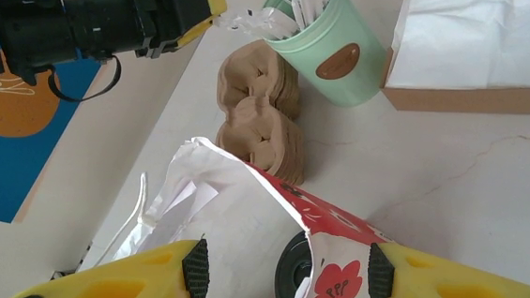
Left or right: which way does the cardboard box at (517, 100) travel to reach the green cup in this shot?

left

Vertically in the frame, which direction is the green cup from the cardboard box at (517, 100): down or up?

up

